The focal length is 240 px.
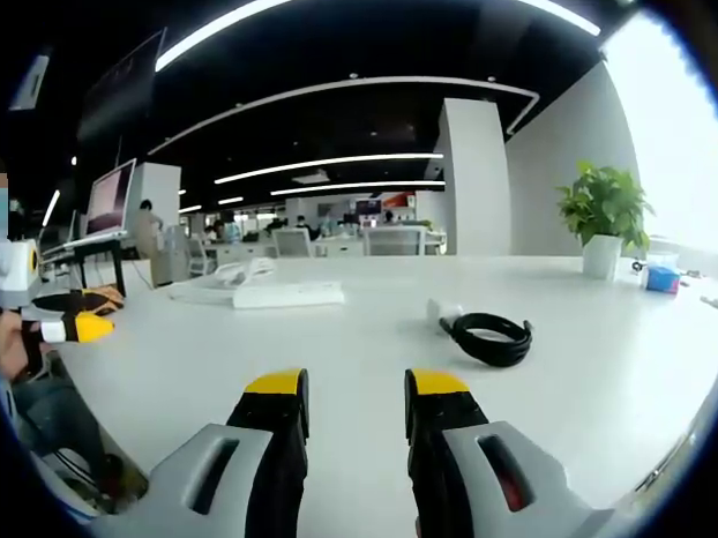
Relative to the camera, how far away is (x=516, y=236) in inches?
124.03

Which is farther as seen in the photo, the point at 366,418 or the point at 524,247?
the point at 524,247

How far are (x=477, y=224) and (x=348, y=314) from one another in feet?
9.903

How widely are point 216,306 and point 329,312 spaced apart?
0.843 ft

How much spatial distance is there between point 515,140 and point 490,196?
1.212 meters

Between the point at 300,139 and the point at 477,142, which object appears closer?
the point at 477,142

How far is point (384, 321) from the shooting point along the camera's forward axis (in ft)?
1.272

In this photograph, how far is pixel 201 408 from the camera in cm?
14.5

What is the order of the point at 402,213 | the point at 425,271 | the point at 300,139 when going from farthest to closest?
the point at 402,213
the point at 300,139
the point at 425,271

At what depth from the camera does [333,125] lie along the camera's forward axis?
3440 millimetres

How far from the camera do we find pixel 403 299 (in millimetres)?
519

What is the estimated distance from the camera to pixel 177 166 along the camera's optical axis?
368.9cm

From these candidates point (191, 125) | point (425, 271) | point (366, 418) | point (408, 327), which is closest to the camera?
point (366, 418)

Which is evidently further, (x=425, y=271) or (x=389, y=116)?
(x=389, y=116)

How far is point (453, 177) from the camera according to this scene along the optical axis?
116.17 inches

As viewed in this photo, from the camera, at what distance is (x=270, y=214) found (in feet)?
16.124

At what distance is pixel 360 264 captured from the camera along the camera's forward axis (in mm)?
938

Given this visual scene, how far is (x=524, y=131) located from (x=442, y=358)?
150.79 inches

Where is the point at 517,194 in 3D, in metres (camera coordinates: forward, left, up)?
(3.021, -2.409, 1.119)

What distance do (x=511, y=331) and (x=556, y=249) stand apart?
2944mm

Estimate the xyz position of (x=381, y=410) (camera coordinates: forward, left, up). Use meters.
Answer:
(0.167, -0.018, -0.110)

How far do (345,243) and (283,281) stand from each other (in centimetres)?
196.6

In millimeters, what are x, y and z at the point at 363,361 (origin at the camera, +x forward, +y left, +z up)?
(254, -4, -101)
